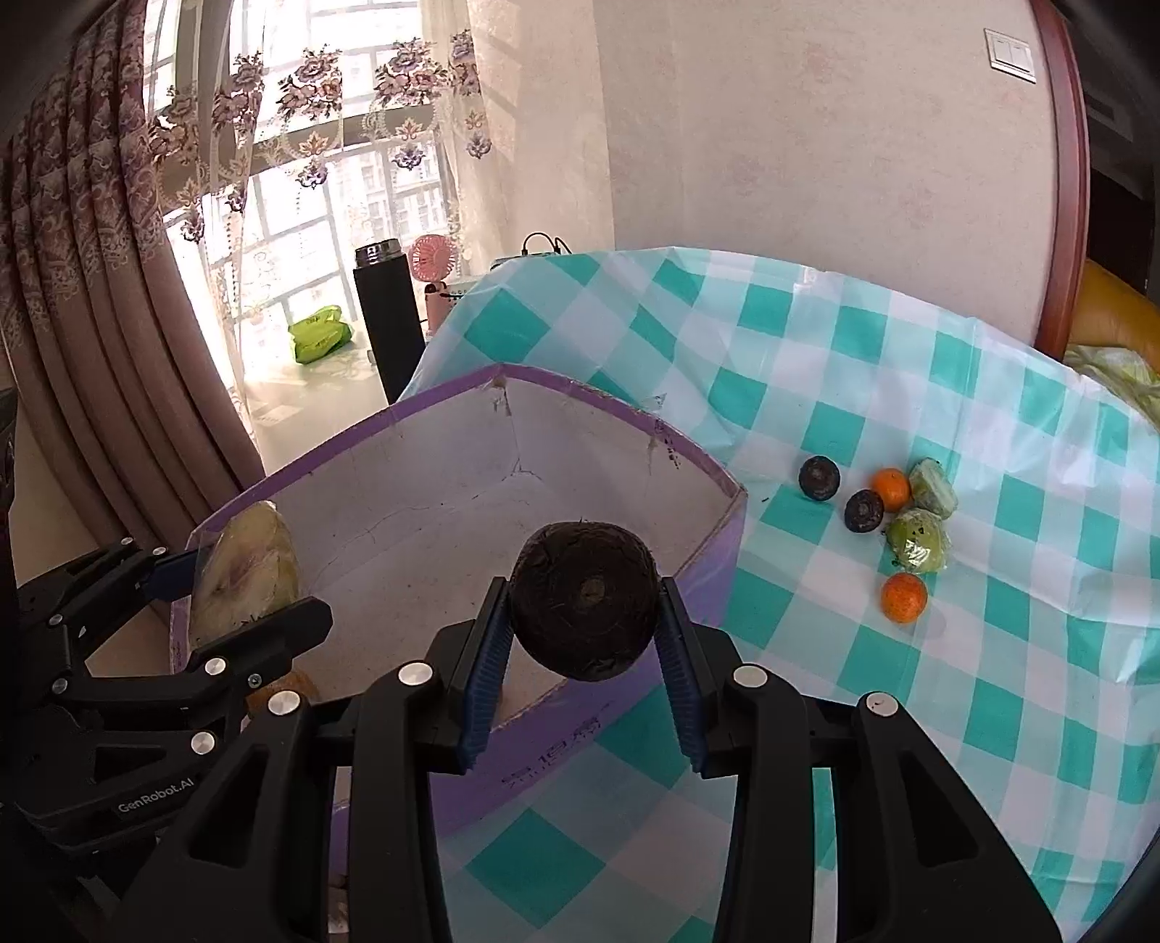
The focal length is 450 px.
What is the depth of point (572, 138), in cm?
68.7
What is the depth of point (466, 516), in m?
0.398
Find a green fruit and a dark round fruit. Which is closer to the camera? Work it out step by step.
Green fruit: at (916, 535), depth ≈ 28.6 cm
Dark round fruit: at (586, 584), depth ≈ 10.5 cm
Compare the depths: 10.5 < 28.6
Closer to the camera: dark round fruit
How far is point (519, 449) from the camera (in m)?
0.418
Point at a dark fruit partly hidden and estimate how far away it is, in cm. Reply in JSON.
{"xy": [863, 508], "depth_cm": 33.1}
